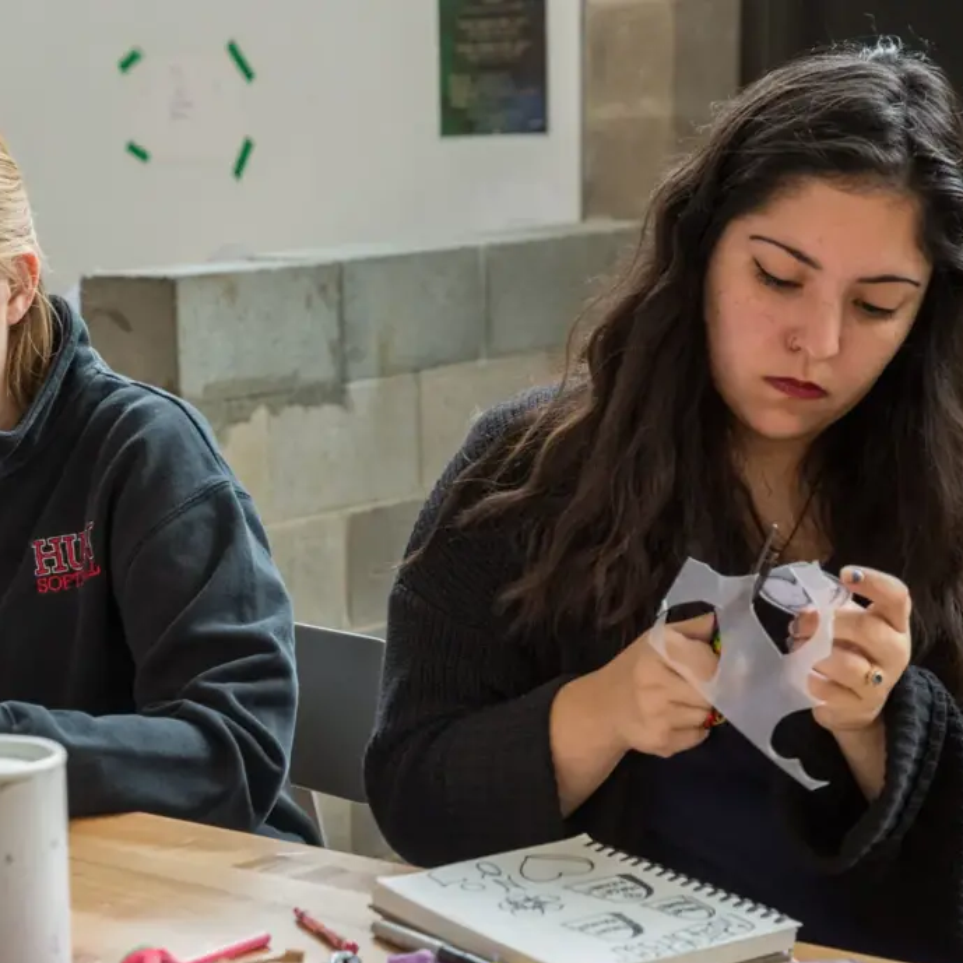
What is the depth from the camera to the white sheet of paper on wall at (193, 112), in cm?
650.9
